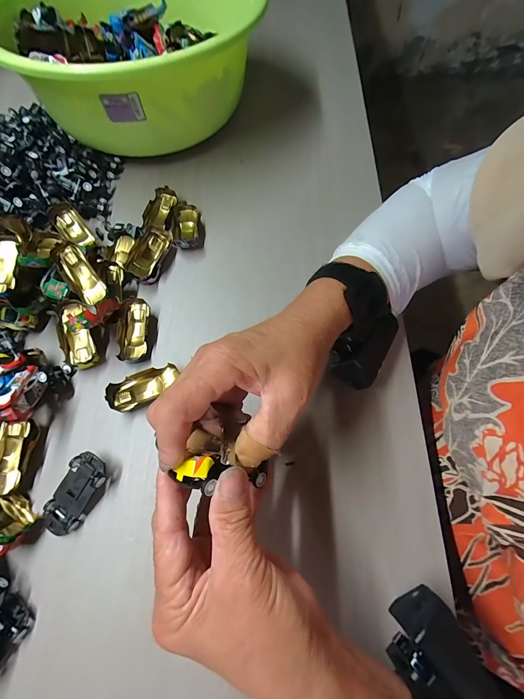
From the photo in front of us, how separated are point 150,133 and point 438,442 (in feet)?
1.518

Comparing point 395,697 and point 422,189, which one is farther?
point 422,189

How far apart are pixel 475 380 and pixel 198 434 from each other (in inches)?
7.76

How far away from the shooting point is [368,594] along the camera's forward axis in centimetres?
23.1

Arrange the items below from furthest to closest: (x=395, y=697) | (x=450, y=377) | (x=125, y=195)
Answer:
(x=125, y=195) → (x=450, y=377) → (x=395, y=697)

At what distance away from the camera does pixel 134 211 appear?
0.401 metres

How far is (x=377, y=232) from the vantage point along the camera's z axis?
0.269m

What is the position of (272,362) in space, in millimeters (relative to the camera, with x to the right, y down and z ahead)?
(6, 8, 181)

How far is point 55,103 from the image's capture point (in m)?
0.368

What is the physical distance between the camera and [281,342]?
188 millimetres

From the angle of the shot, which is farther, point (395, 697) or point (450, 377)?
point (450, 377)

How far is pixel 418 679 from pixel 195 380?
206mm

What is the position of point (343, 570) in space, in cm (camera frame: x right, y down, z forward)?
(6.1, 16.5, 24.0)

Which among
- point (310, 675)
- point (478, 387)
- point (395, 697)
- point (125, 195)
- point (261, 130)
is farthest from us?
point (261, 130)

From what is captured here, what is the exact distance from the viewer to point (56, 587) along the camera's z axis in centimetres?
24.5

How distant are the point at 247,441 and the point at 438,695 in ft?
0.560

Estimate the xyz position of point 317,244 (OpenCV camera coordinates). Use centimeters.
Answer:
(8.7, -16.4, 50.0)

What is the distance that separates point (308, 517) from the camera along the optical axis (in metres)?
0.256

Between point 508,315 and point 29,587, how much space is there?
0.406m

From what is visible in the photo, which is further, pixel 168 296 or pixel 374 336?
pixel 168 296

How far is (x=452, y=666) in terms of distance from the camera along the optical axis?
183 millimetres

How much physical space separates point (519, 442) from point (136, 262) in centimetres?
36.1

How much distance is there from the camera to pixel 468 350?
0.814 ft
